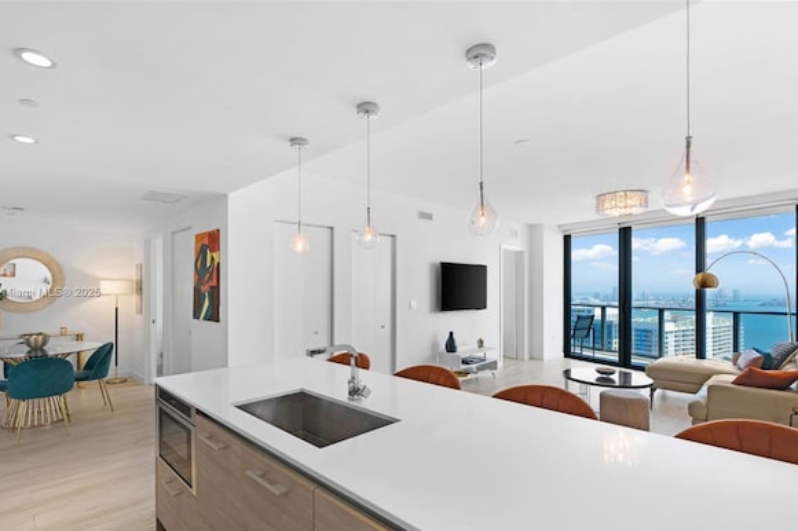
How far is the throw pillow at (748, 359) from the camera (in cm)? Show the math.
Opposite edges: (733, 359), (763, 359)
Actual size: about 33.1 cm
Apparent size = 763 - 733 = 30 px
Focal length: about 420 px
Depth = focal length * actual size / apparent size = 420 * 33.1 / 30 = 463.4 cm
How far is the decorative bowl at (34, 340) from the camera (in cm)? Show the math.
Opposite edges: (22, 337), (50, 337)
Actual size: about 29.4 cm
Apparent size = 50 - 22 = 28 px
Depth = focal length * actual size / apparent size = 420 * 29.4 / 28 = 441.0 cm
